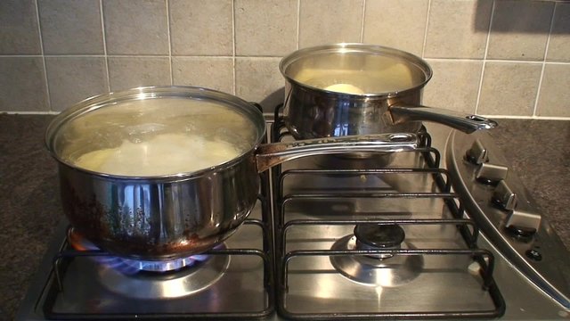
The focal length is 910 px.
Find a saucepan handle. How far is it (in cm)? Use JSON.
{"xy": [332, 147], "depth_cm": 90.1}
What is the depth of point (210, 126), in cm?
97.6
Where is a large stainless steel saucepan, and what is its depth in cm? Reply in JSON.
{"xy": [160, 180], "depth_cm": 81.9}
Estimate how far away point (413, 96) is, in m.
1.044
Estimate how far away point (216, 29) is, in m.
1.230
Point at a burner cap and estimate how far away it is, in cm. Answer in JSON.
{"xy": [379, 235], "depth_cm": 95.6}
